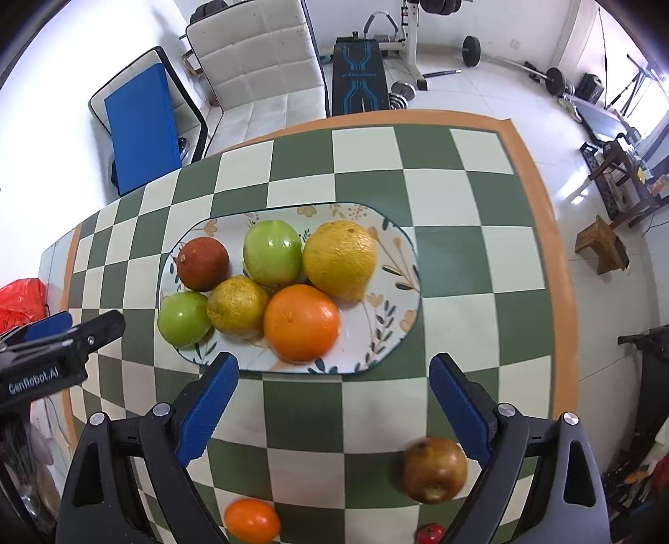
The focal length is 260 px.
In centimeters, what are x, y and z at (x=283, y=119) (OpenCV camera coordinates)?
(-16.2, -54.4, 71.6)

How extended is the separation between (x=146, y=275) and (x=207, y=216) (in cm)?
12.6

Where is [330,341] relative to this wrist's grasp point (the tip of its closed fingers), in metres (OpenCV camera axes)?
(-0.003, 0.009, 0.073)

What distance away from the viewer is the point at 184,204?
309 mm

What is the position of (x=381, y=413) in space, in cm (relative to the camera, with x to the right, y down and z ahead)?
(4.7, 12.3, 22.2)

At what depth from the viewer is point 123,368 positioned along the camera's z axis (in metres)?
0.271

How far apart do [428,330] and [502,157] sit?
0.843 ft

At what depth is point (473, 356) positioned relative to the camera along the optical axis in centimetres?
22.0

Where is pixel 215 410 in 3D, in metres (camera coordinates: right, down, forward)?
(-0.047, 0.051, 0.088)

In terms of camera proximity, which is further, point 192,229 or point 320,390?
point 192,229

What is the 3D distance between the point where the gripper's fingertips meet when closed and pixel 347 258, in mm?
87

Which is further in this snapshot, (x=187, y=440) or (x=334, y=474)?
(x=334, y=474)

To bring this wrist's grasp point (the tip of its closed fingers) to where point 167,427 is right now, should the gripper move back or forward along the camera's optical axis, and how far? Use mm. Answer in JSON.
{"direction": "back", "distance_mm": 66}

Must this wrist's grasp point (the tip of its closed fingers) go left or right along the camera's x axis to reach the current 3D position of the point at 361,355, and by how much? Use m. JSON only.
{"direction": "right", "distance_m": 0.024}

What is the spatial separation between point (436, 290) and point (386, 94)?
1274 mm

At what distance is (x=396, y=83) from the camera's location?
1113mm

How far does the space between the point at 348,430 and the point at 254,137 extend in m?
0.834

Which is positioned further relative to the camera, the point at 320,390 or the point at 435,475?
the point at 320,390

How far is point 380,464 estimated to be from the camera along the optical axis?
8.24 inches

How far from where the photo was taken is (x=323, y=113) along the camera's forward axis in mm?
693

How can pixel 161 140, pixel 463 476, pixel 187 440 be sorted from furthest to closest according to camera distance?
pixel 161 140, pixel 463 476, pixel 187 440

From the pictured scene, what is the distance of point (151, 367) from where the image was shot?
0.869 feet

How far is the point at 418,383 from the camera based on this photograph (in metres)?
0.223

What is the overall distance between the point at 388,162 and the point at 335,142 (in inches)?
2.90

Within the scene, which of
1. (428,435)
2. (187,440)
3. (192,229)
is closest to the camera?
(187,440)

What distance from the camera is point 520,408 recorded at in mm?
198

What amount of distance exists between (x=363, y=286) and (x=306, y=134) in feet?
0.751
